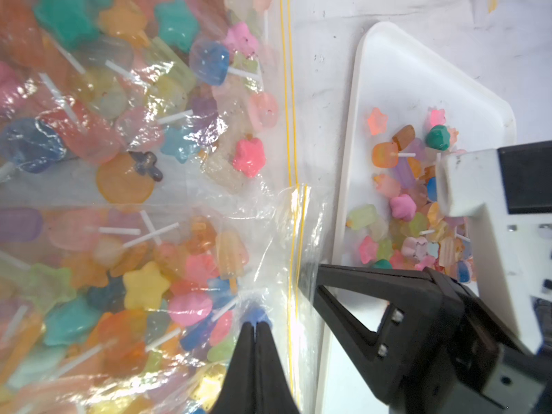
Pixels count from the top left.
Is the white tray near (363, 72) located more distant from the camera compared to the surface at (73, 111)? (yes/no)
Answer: yes
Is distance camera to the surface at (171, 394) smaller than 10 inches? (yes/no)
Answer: yes
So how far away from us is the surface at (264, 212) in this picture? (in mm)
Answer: 159 millimetres
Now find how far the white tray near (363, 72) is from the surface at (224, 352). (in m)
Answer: 0.223 metres
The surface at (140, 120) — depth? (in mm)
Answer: 117 millimetres
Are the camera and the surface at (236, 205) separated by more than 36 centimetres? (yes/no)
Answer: no
